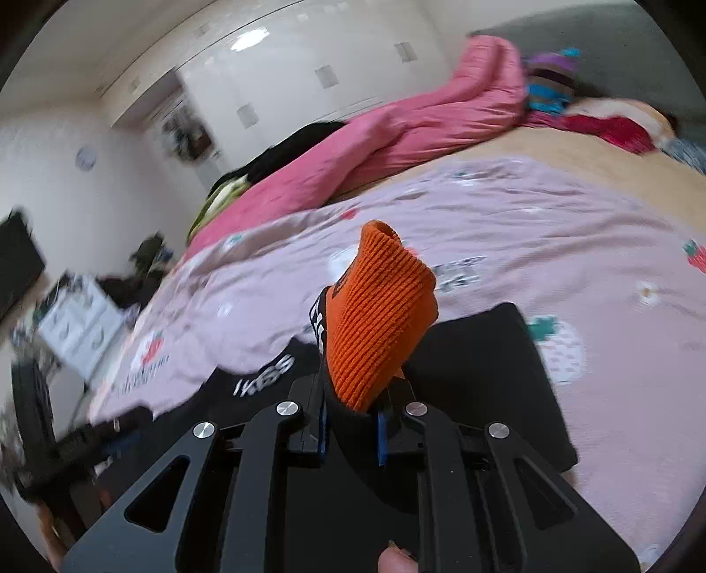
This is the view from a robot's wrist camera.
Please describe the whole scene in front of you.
I'm looking across a bed with a pale pinkish cover printed with strawberries and flowers, and a black garment with white lettering is spread out on it. My gripper's jaws are around fabric with an orange ribbed section. Farther back are a bunched-up pink quilt, white cupboards and a cluttered area on the left.
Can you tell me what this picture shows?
My gripper is holding a piece of fabric with an orange ribbed part above a bed, where a black garment lies on a pale strawberry-print cover.
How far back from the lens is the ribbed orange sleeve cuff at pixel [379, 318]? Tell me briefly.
The ribbed orange sleeve cuff at pixel [379, 318] sits about 3.3 inches away.
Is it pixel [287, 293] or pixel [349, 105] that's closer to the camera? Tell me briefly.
Pixel [287, 293].
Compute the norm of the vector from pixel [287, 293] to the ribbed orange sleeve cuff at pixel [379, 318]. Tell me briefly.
Around 15.3 inches, point to point.
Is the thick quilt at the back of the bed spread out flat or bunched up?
It is bunched up.
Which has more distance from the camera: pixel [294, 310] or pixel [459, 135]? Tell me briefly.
That would be pixel [459, 135].
